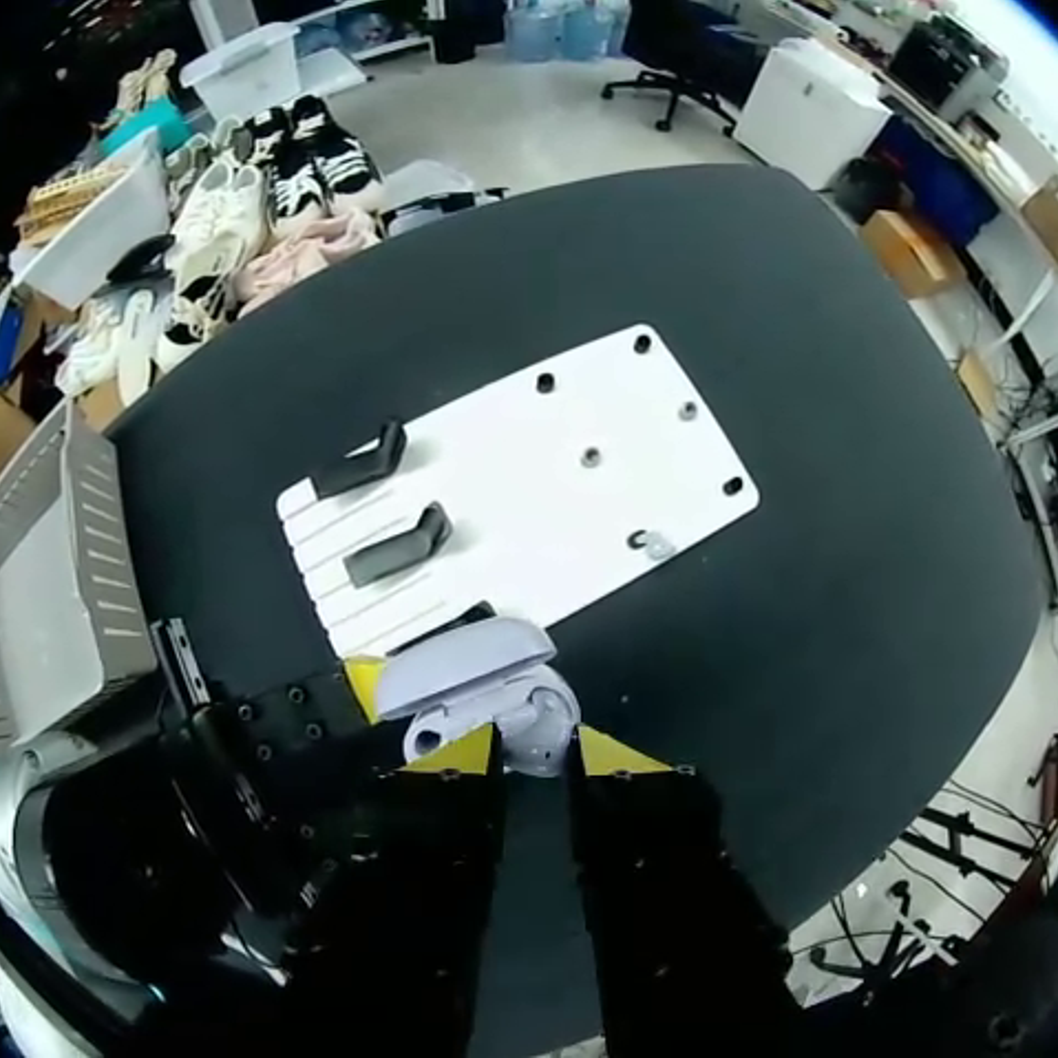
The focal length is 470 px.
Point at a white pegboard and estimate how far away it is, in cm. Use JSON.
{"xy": [595, 449], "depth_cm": 28.8}
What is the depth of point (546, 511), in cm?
29.1
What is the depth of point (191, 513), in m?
0.286
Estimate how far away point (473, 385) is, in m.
0.309
